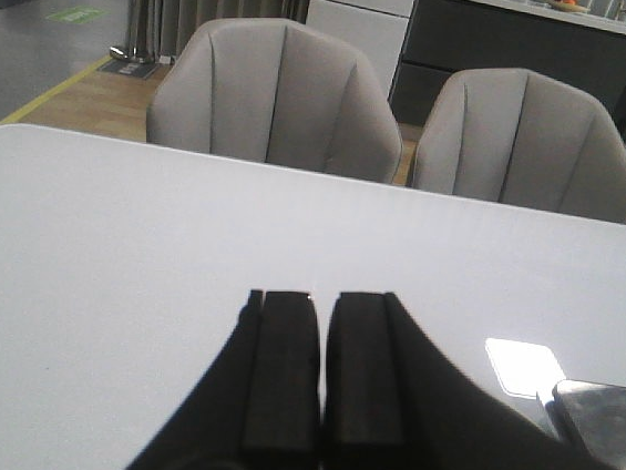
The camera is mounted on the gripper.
[request] Between the surface at [365, 256] and the surface at [453, 112], what's closest to the camera?
[reply] The surface at [365, 256] is nearer.
[request] Between the surface at [557, 257] and the surface at [50, 404], what's closest to the camera?
[reply] The surface at [50, 404] is nearer.
[request] Between the surface at [235, 370] and the surface at [193, 119], what's closest to the camera?
[reply] The surface at [235, 370] is nearer.
